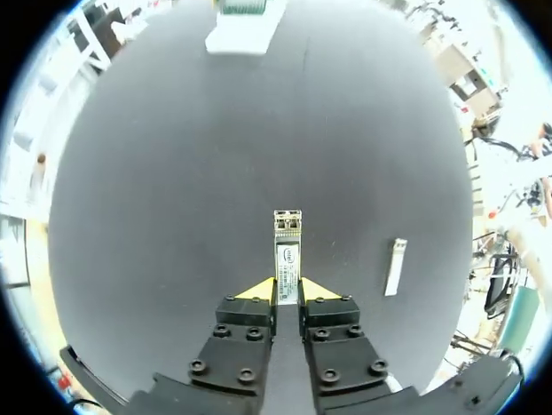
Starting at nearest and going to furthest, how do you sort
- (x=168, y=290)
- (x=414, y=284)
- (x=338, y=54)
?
1. (x=168, y=290)
2. (x=414, y=284)
3. (x=338, y=54)

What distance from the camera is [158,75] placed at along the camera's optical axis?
0.15 meters

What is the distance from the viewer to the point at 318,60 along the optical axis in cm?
17.9

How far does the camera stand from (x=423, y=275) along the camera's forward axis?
6.18 inches

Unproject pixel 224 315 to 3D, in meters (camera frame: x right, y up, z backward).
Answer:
(-0.024, -0.049, -0.072)

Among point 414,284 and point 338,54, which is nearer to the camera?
point 414,284

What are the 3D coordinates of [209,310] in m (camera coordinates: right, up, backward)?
(-0.057, -0.086, -0.133)

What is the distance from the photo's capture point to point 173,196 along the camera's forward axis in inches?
5.63

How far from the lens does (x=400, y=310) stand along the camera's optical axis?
14.8cm

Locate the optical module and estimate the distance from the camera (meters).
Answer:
(287, 244), 0.108 meters

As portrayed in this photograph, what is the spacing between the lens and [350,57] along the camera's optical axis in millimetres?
188

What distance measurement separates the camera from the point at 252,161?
154mm

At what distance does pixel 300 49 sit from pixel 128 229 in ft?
0.94

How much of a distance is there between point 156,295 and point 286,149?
176 mm

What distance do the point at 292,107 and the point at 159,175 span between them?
0.14 meters

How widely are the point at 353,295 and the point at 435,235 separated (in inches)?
5.29

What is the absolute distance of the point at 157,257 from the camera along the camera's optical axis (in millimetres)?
134
